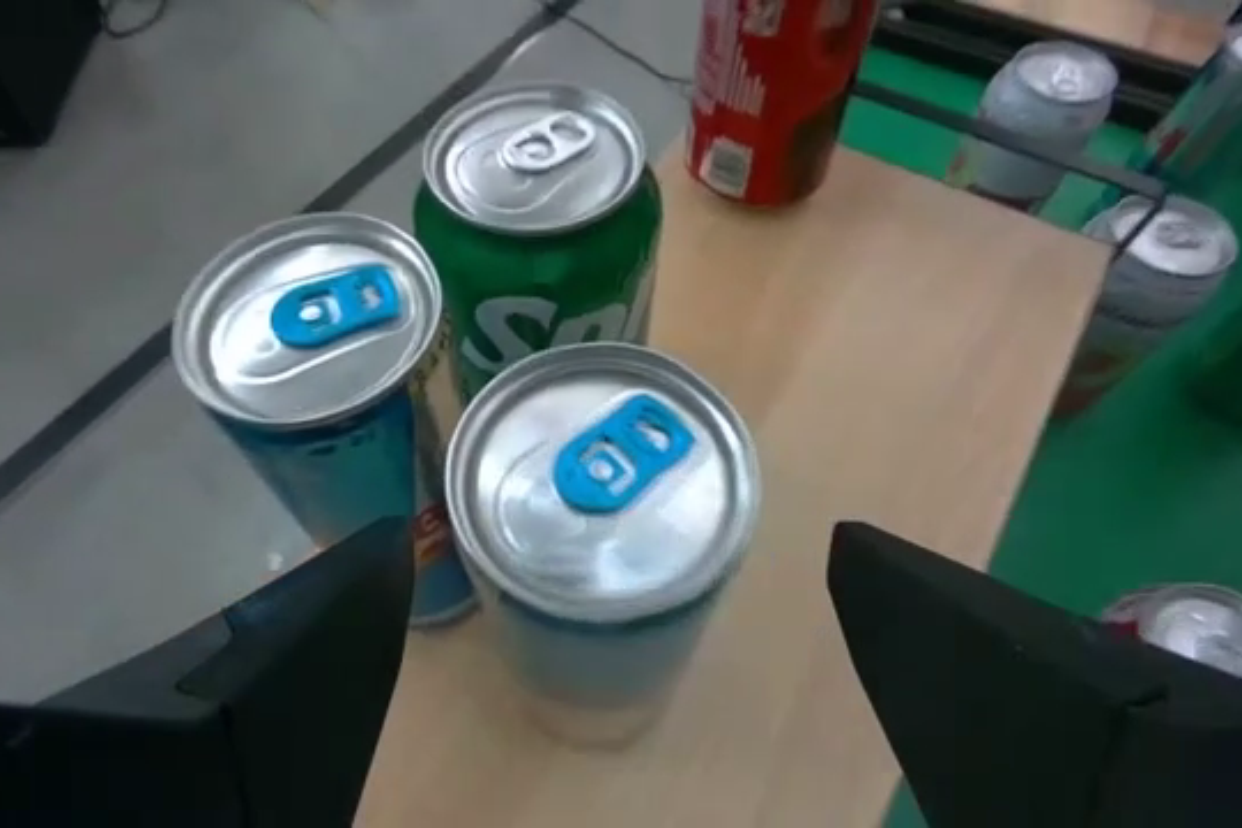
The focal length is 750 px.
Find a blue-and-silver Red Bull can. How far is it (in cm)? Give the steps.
Pixel: (603, 468)
Edge pixels: (450, 458), (715, 601)
Apparent span = √((715 − 450)² + (601 − 458)²) = 301 px
Real span ≈ 4.8 cm
Distance = focal length × real span ÷ apparent span = 750 × 4.8 ÷ 301 = 12.0 cm
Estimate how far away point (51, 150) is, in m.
1.849
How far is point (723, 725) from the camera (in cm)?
22.6
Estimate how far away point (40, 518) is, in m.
1.342
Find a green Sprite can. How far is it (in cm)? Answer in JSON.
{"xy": [537, 215], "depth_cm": 16.9}
